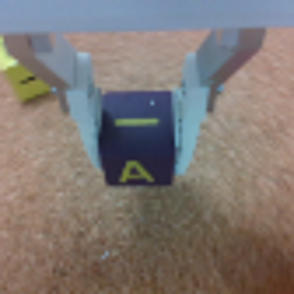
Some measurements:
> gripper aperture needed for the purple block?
34 mm
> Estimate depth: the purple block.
171 mm
